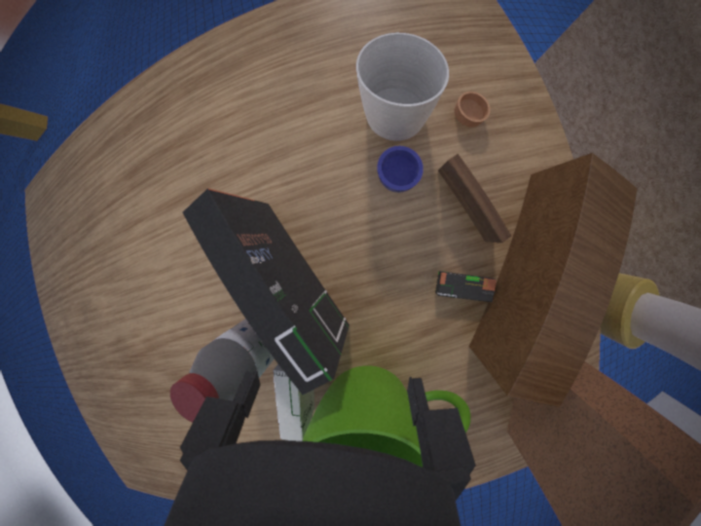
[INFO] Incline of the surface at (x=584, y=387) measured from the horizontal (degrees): 90
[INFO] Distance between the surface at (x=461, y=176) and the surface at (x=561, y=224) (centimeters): 8.7
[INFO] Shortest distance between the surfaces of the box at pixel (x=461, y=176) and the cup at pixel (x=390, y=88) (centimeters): 3.7
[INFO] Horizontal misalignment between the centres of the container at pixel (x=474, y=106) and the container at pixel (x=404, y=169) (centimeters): 9.8
